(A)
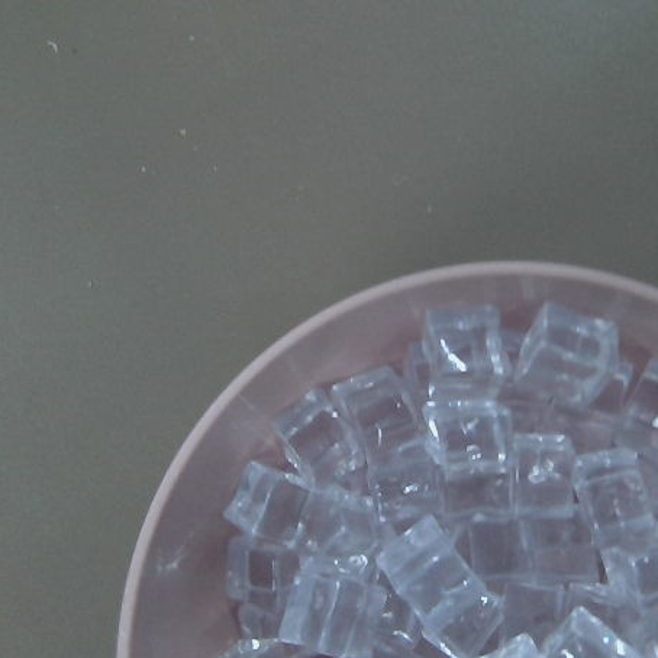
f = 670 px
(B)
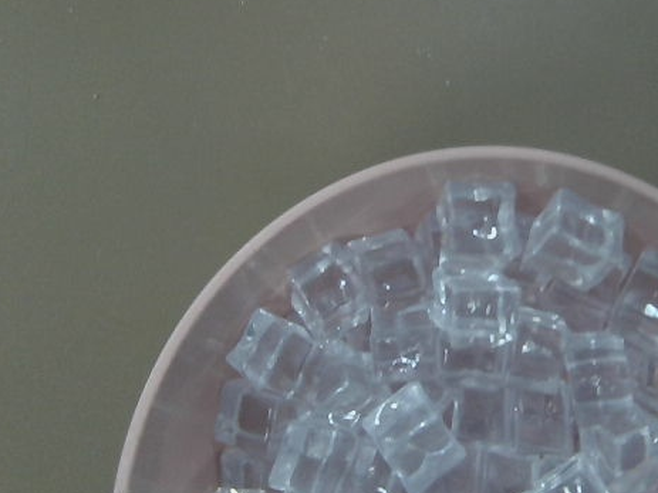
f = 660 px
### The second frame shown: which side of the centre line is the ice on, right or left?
Right.

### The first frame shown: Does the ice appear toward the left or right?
Right.

